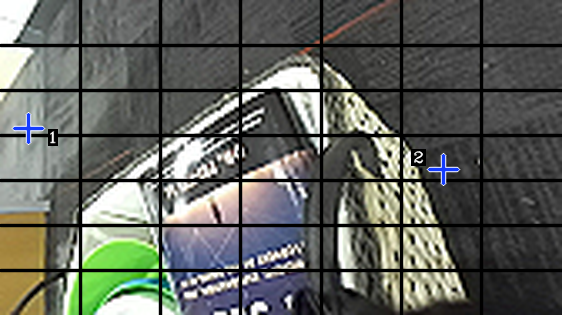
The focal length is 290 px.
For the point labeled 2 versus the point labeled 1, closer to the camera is the point labeled 2.
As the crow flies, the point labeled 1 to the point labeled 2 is 203 cm.
